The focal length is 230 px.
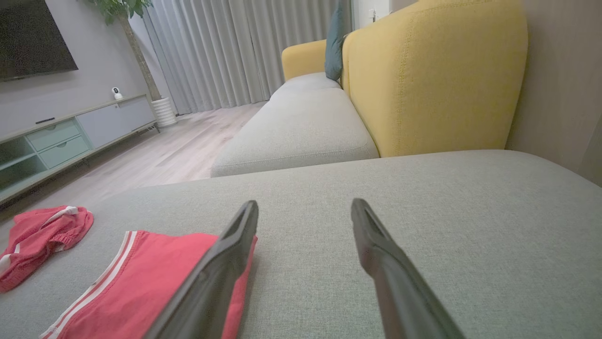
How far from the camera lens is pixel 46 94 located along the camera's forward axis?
6.747 feet

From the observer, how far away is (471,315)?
0.706 feet

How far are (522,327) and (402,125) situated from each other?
503mm

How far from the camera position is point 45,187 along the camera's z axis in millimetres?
1969

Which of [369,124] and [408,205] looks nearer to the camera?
[408,205]

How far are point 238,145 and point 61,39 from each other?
2.826 metres

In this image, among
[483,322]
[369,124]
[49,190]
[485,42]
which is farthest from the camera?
[49,190]

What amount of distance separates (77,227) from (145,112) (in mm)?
2970

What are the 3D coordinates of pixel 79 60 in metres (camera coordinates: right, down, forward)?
(-2.405, -1.392, 2.386)

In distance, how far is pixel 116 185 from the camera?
5.627 ft

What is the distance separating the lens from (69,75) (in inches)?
89.72

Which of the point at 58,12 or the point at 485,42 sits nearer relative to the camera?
the point at 485,42

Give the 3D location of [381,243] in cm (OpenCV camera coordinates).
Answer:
(2.9, 2.0, 8.3)

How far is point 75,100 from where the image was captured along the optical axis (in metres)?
2.335

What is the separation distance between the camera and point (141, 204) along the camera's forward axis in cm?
52.2

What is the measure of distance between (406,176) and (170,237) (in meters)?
0.409

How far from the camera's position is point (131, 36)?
2839 millimetres

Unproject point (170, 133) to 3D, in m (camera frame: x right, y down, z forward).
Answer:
(-1.634, -0.686, 2.881)

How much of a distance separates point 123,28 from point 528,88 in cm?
396.1

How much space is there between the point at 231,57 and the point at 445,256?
4091 millimetres

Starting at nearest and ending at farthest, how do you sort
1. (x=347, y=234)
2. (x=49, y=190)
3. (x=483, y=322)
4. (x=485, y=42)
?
(x=483, y=322) → (x=347, y=234) → (x=485, y=42) → (x=49, y=190)

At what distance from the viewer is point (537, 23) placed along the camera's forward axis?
47.1cm

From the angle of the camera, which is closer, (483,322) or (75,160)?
(483,322)
